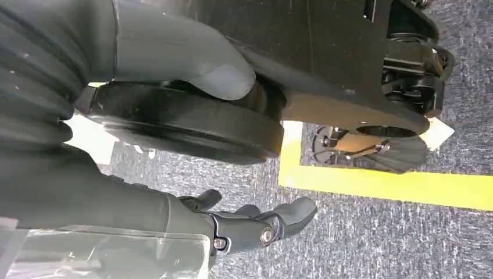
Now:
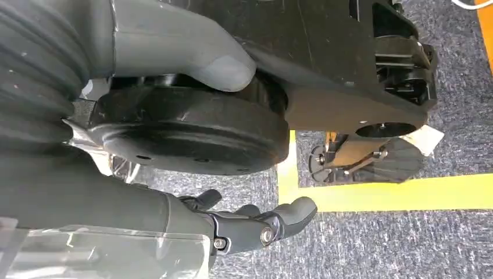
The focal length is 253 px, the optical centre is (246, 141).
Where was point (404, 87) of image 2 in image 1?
[411, 92]
